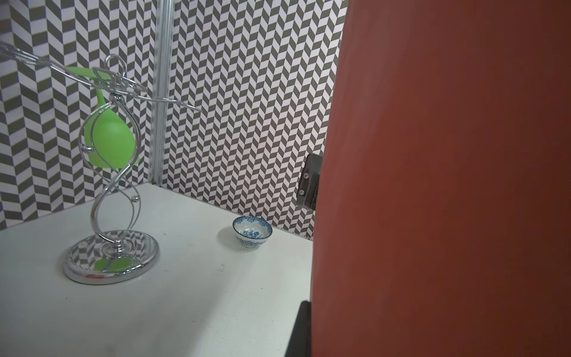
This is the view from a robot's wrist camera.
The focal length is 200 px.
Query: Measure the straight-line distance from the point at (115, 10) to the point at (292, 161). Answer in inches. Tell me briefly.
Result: That's roughly 23.4 inches.
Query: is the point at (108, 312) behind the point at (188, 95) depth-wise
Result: No.
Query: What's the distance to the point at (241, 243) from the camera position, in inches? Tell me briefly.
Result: Estimated at 23.6 inches.
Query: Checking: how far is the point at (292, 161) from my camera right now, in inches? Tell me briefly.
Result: 29.7 inches from the camera.
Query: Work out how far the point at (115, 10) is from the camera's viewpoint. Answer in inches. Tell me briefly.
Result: Somewhere near 19.8 inches.
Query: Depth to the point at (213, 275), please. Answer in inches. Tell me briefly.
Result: Its depth is about 18.5 inches.
